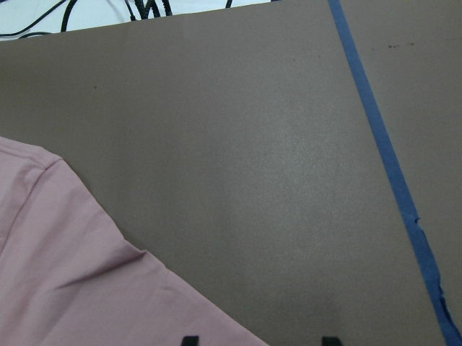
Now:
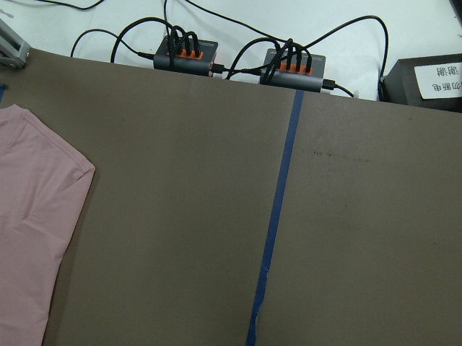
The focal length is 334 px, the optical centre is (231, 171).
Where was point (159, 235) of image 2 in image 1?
[205, 223]
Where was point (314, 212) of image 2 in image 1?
[436, 114]
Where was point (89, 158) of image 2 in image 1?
[50, 148]
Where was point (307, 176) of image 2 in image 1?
[398, 74]
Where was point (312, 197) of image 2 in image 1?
[422, 97]
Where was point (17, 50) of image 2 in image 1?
out of view
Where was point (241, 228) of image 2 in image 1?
[338, 169]
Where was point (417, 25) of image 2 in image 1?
out of view
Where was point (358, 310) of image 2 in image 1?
out of view
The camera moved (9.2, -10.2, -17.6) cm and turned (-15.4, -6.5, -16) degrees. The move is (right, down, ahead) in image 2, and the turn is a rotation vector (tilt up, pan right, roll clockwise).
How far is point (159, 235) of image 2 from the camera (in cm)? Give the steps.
Same point in image 1: (205, 223)
Lens distortion: small
With the camera's turn undone = (205, 223) rotated by (15.4, 6.5, 16) degrees = (242, 130)
Disparity in y = 130 − 235 = -105 px
Pixels from centre = 130 − 171 = -41 px
Depth = (focal length × move down − pixels from centre × move ahead) ÷ disparity = (334 × (-10.2) − (-41) × (-17.6)) ÷ (-105) = (-3406.8 − 721.6) ÷ (-105) = -4128.4 ÷ (-105) = 39.3 cm
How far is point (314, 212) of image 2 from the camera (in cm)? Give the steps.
Same point in image 1: (436, 114)
Lens distortion: small
With the camera's turn undone = (436, 114) rotated by (15.4, 6.5, 16) degrees = (531, 83)
Disparity in x = 531 − 314 = 217 px
Pixels from centre = 531 − 231 = 300 px
Depth = (focal length × move right − pixels from centre × move ahead) ÷ disparity = (334 × 9.2 − 300 × (-17.6)) ÷ 217 = (3072.8 − (-5280)) ÷ 217 = 8352.8 ÷ 217 = 38.5 cm
